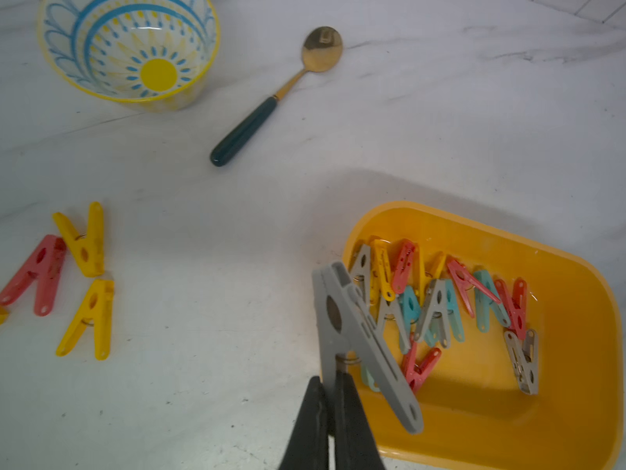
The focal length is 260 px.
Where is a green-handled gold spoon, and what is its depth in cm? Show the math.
Position in the image: (321, 47)
Edges: (230, 159), (337, 31)
Size in the image = √((337 − 230)² + (159 − 31)²) = 167 px
True size ≈ 16.6 cm
Depth = focal length × true size / size in the image = 260 × 16.6 / 167 = 25.8 cm
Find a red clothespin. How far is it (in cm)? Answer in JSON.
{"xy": [42, 266], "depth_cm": 19.4}
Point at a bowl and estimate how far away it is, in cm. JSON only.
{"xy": [134, 51], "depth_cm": 23.4}
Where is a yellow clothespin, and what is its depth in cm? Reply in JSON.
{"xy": [87, 248], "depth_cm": 20.2}
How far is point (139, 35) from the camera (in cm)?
23.3
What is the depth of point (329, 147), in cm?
26.3
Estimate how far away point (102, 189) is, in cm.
22.0
